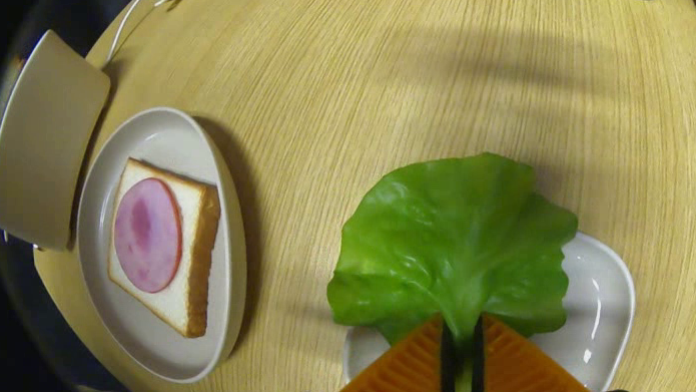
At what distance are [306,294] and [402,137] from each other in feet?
0.362

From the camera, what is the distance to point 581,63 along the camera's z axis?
153mm

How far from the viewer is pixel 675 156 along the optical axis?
11.9cm

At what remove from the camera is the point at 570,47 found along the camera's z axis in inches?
6.20

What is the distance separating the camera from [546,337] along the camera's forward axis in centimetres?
12.5

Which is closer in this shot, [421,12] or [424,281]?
[424,281]

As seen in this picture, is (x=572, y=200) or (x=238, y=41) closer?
(x=572, y=200)

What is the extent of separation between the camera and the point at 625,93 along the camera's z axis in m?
0.139

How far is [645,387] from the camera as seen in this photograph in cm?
9.5

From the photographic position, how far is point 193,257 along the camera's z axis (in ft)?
0.595

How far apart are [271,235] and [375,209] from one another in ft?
0.224

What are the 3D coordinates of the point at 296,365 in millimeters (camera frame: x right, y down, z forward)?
(-38, 107, 164)

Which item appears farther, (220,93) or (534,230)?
(220,93)

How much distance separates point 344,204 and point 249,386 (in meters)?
0.149

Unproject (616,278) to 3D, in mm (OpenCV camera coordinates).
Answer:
(125, 49, 115)

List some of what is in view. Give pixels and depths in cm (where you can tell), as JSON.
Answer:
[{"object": "ham-topped bread", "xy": [165, 243]}, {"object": "round wooden table", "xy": [437, 84], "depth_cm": 17.8}, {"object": "lettuce leaf", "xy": [456, 243], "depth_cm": 13.5}]

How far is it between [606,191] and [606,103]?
66 mm

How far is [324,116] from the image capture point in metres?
0.195
